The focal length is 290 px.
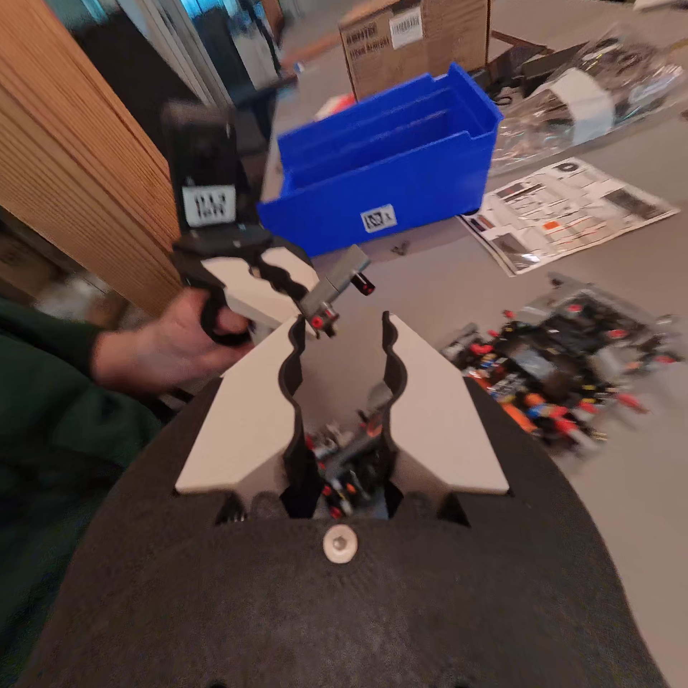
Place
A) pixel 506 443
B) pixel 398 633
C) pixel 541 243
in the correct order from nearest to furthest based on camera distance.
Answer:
pixel 398 633 → pixel 506 443 → pixel 541 243

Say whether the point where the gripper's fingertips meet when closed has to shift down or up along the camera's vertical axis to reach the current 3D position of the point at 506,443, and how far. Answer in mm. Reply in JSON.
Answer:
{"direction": "down", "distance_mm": 40}

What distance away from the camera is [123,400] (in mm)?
271

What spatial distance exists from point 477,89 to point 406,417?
1.414 ft

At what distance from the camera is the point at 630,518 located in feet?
0.589

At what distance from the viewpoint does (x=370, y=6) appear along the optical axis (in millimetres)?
599

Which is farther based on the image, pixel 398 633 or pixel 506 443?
pixel 506 443

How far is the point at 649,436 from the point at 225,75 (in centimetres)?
605.1

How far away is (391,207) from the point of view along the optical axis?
364 mm

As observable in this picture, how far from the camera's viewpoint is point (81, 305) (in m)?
1.895

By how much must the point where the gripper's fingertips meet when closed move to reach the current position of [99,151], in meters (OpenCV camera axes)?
(-0.334, -0.249, 0.242)

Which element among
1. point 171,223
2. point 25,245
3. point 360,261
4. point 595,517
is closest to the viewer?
point 360,261

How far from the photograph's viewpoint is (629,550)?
0.172 m

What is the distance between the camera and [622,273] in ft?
0.873

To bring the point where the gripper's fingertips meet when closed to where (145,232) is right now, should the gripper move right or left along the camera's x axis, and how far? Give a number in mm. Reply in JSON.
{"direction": "left", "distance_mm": 318}

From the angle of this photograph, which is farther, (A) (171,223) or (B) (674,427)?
(A) (171,223)

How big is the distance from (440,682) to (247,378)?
76 millimetres

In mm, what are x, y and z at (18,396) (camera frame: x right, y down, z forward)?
(-234, 37, 207)

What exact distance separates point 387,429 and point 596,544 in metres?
0.045

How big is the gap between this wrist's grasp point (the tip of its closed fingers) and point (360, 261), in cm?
3.0

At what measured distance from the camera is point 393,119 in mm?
449

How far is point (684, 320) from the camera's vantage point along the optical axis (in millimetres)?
228

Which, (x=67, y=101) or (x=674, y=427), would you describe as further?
(x=67, y=101)

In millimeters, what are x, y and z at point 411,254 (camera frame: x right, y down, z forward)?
(86, -114, 369)

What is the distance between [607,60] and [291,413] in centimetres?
58.0

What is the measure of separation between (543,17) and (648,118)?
52.0cm

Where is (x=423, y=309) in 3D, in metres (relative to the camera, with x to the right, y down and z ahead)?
(0.087, -0.037, 0.316)
